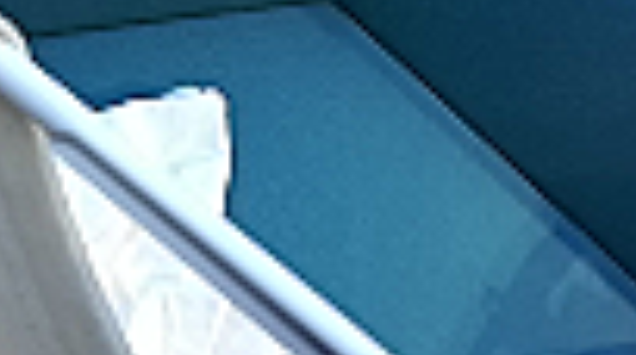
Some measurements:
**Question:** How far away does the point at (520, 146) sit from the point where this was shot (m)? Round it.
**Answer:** The point at (520, 146) sits about 0.88 meters away.

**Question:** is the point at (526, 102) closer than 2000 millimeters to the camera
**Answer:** Yes

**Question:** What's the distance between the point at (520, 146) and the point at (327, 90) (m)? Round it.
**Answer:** It's about 0.33 meters.

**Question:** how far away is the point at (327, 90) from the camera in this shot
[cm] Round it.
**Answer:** Somewhere near 72 centimeters.

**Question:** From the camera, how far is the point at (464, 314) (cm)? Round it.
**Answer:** The depth is 71 centimeters.

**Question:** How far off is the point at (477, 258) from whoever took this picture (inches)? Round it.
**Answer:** I'd say 30 inches.

